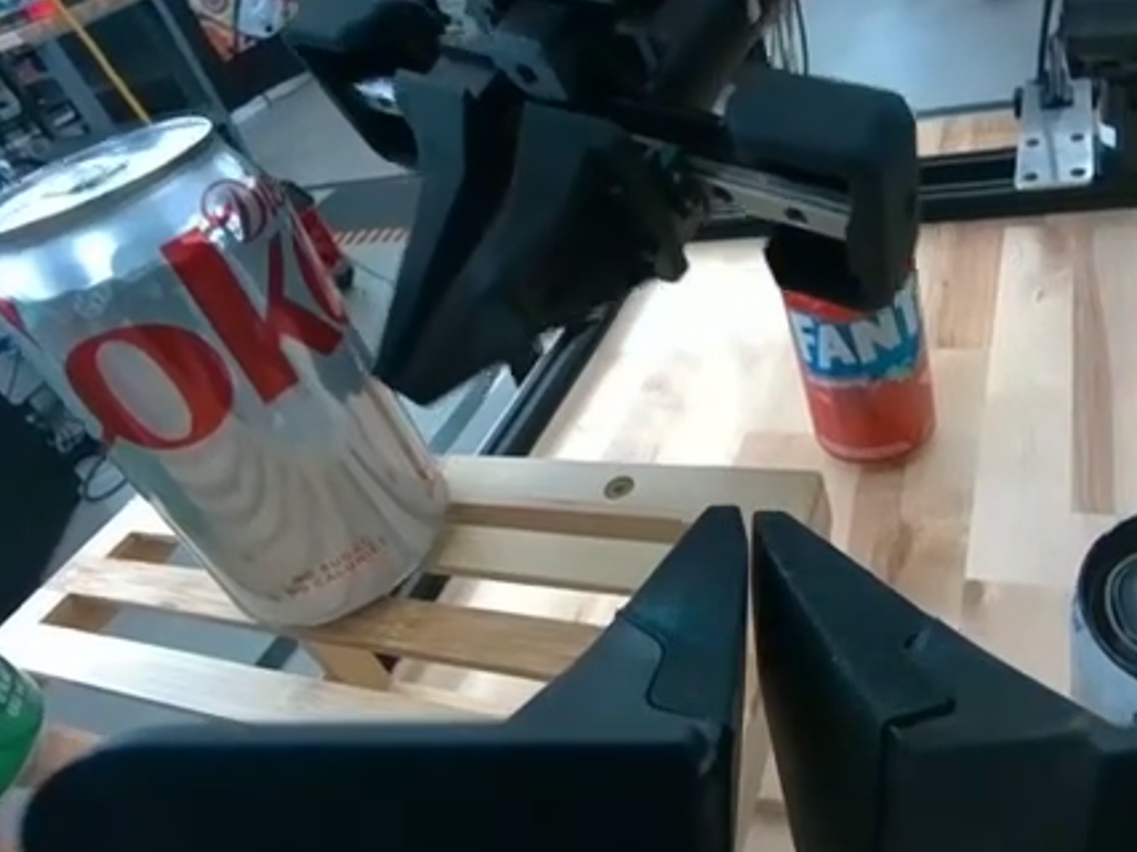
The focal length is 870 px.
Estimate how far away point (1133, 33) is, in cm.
50.4
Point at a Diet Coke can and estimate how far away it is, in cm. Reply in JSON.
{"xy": [155, 278], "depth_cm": 17.5}
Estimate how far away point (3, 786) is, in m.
0.209
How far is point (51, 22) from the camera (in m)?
3.194
